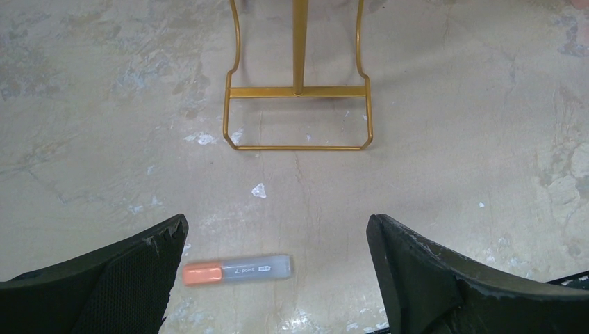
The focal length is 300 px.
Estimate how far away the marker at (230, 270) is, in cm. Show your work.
True size: about 11.5 cm
Endpoints: (183, 274), (290, 266)
Size in the image = sqrt((290 - 183)^2 + (274 - 266)^2) = 107 px
Depth = focal length * true size / size in the image = 300 * 11.5 / 107 = 32.2 cm
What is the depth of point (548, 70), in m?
0.358
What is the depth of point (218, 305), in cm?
32.7
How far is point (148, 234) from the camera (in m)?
0.113
